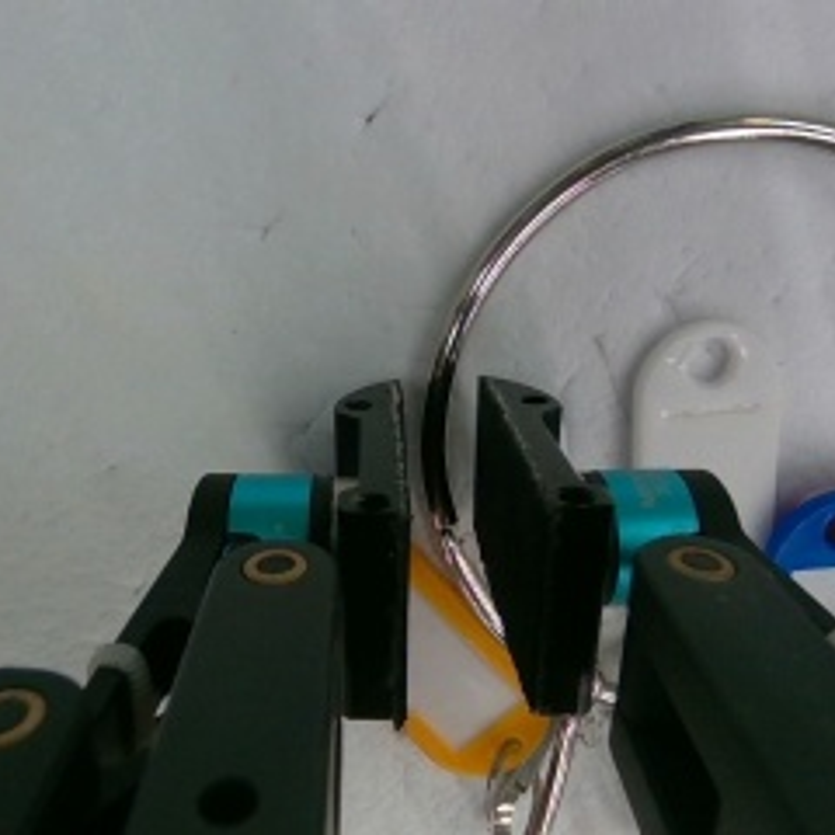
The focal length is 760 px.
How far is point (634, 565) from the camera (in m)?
0.067
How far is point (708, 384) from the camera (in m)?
0.108
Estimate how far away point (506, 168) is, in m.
0.099
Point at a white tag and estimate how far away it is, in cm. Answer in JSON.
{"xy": [708, 387], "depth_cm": 10.8}
